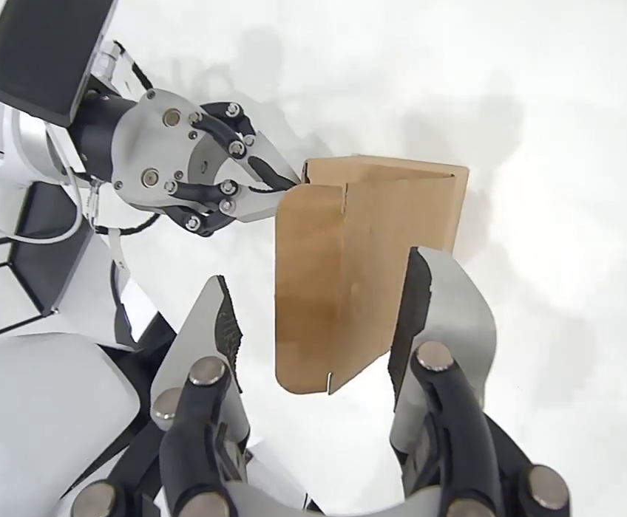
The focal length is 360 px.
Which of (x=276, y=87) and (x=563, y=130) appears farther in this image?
(x=276, y=87)

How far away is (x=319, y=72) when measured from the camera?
259 millimetres

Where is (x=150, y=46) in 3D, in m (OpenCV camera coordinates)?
(-0.142, -0.183, 0.321)

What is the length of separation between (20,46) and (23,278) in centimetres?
185.6

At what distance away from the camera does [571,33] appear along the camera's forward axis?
0.185 metres

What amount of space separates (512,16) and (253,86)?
0.186m

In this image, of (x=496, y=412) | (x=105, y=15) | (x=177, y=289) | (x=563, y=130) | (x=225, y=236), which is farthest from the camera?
(x=177, y=289)

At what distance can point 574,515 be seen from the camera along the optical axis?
249 mm

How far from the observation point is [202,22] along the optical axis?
292 mm

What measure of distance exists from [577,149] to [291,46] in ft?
0.672

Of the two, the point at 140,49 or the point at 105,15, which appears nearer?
the point at 105,15

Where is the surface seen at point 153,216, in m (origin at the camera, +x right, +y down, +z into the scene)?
(-0.162, -0.042, 0.371)

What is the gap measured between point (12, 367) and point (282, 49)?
433mm

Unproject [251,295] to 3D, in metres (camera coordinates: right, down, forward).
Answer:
(-0.063, 0.036, 0.348)

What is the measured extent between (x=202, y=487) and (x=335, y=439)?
0.325m

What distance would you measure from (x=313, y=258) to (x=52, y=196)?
5.641 ft

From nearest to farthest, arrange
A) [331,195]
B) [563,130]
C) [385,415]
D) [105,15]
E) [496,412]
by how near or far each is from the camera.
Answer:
[331,195] → [105,15] → [563,130] → [496,412] → [385,415]

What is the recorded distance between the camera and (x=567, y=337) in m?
0.224

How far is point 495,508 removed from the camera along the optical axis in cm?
5.5

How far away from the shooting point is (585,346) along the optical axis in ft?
0.721

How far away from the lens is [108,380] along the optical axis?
1.484 feet

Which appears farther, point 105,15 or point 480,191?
point 480,191

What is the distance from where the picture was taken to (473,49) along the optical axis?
21.1cm
